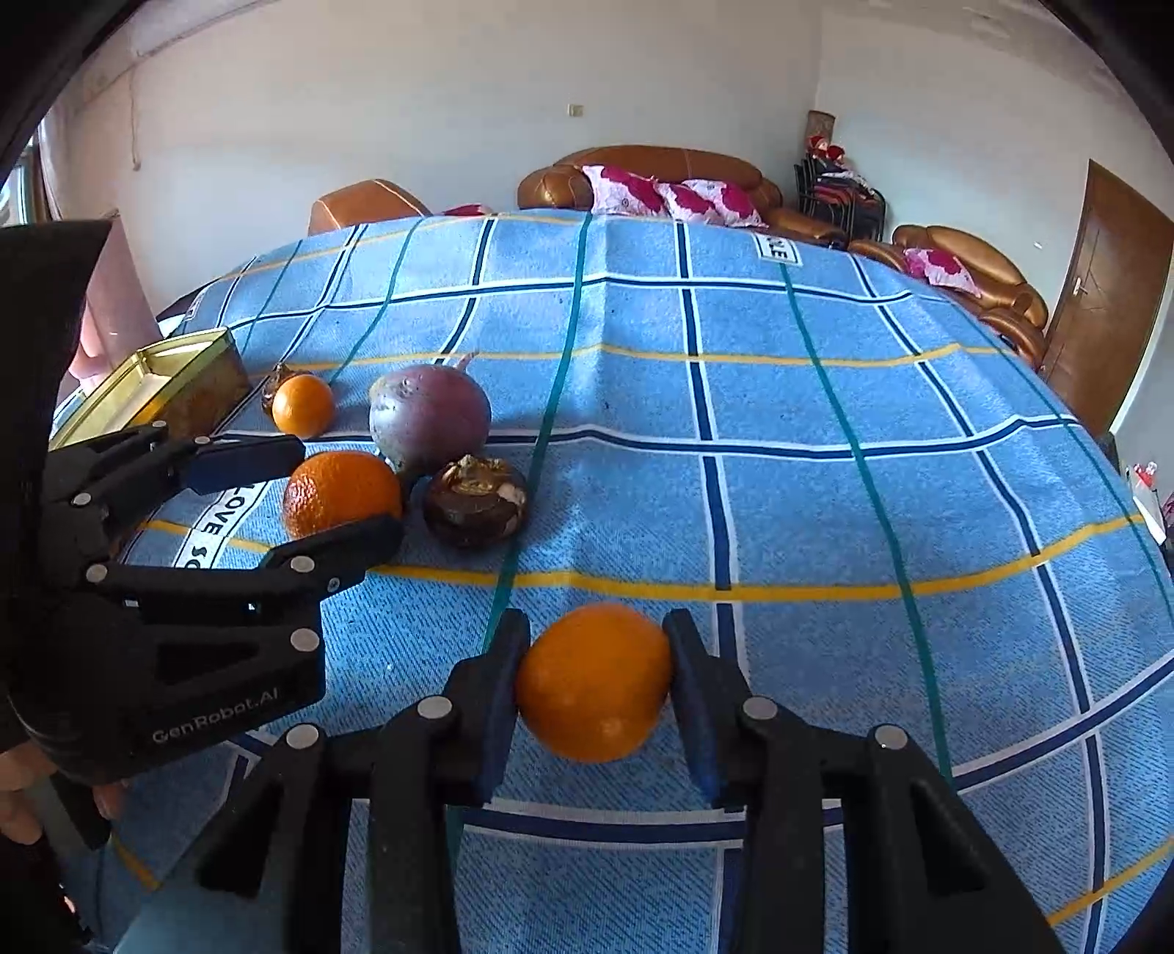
### Which has more distance from the camera: the blue cloth or the mandarin at pixel (593, 680)?
the blue cloth

### open gripper how much for the dark purple-brown fruit at pixel (475, 505)? In metres, please.
0.038 m

### Checking: how far is the dark purple-brown fruit at pixel (475, 505) from my camera right now? In metres, please.
0.156 m

